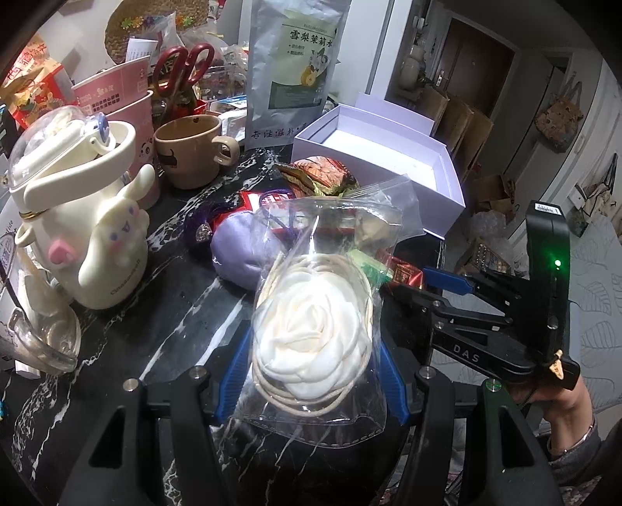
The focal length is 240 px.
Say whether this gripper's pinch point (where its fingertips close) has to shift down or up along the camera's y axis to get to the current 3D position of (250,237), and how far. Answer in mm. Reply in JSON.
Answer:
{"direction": "up", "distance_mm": 53}

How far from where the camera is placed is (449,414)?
53 millimetres

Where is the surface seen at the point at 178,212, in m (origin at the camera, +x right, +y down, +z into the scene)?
(-0.148, -0.057, 0.236)

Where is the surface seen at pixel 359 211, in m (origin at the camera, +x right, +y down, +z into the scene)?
(0.027, -0.028, 0.126)

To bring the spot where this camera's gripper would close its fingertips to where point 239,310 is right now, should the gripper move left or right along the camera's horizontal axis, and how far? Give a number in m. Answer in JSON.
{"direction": "left", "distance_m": 0.057}

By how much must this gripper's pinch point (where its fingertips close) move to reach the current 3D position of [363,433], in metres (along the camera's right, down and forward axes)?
(0.039, 0.088, 0.008)

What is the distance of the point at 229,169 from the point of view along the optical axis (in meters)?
0.295

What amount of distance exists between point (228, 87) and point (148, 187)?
0.387m

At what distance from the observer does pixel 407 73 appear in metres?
0.886

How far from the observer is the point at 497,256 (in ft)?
3.526

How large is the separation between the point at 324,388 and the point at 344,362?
0.014 metres

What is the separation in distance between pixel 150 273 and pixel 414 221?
0.883ft

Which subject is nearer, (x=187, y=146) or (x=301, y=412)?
(x=301, y=412)

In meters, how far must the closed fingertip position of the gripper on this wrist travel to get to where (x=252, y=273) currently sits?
0.061

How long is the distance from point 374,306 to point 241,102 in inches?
14.42

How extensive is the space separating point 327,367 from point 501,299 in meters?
0.173

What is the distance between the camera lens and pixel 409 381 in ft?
0.236

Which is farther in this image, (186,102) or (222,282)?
(186,102)

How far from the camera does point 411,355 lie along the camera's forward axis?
87 millimetres

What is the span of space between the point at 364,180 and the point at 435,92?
0.666 metres

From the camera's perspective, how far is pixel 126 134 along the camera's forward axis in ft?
0.366

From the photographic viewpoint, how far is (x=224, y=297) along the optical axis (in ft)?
0.617

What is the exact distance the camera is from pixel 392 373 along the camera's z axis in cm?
7.9

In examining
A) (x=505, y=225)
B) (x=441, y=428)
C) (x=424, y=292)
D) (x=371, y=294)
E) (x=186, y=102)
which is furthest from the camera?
(x=505, y=225)

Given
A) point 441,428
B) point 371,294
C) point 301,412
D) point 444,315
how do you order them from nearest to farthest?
point 441,428
point 301,412
point 371,294
point 444,315

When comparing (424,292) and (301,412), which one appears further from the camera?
(424,292)

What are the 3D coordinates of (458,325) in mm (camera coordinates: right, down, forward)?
(100, 42, 136)
